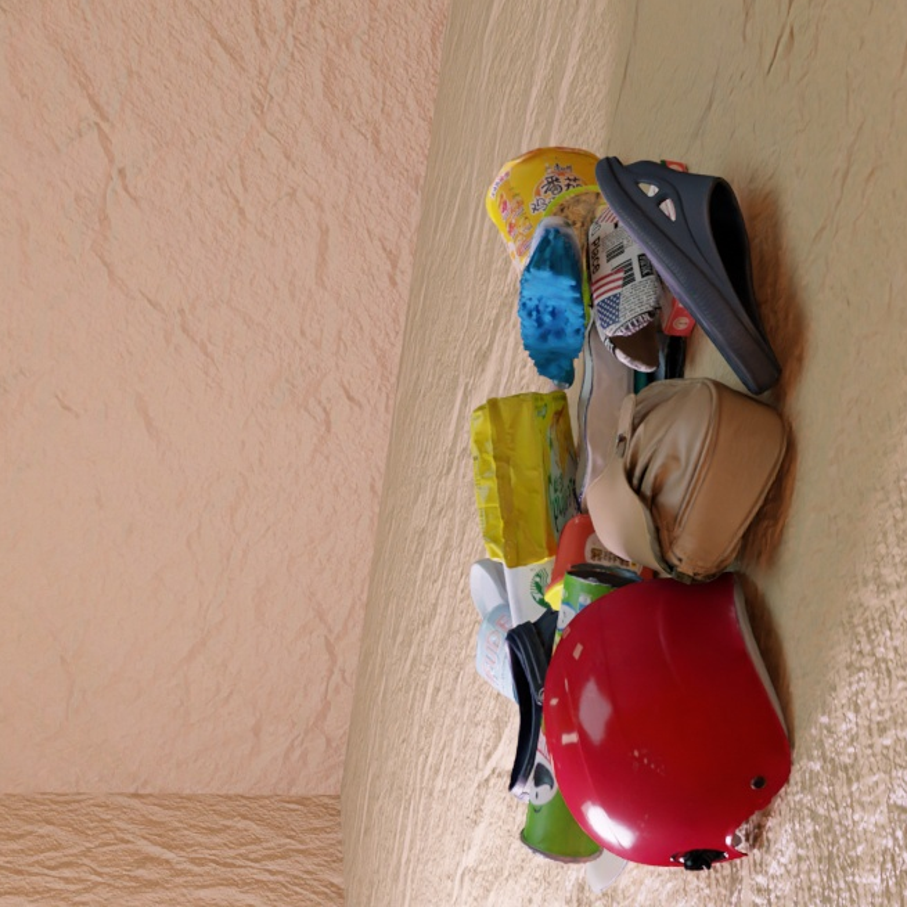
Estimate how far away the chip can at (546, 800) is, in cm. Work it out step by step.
Edge pixels: (599, 563), (556, 861)
Real size across the view ≈ 25.0 cm
Size in pixels = √((599 - 556)² + (861 - 563)²) = 301 px
Focal length ≈ 1270 px
Depth = focal length · real size / size in pixels = 1270 · 25.0 / 301 = 105.5 cm
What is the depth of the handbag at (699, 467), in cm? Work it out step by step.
Edge pixels: (718, 381), (641, 567)
Real size across the view ≈ 14.9 cm
Size in pixels = √((718 - 641)² + (567 - 381)²) = 201 px
Depth = focal length · real size / size in pixels = 1270 · 14.9 / 201 = 94.1 cm
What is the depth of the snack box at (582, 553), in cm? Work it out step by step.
Edge pixels: (548, 605), (641, 567)
Real size across the view ≈ 9.0 cm
Size in pixels = √((641 - 548)² + (605 - 567)²) = 100 px
Depth = focal length · real size / size in pixels = 1270 · 9.0 / 100 = 114.3 cm
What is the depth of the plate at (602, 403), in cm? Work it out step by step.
Edge pixels: (607, 346), (585, 502)
Real size across the view ≈ 14.9 cm
Size in pixels = √((607 - 585)² + (502 - 346)²) = 158 px
Depth = focal length · real size / size in pixels = 1270 · 14.9 / 158 = 119.8 cm
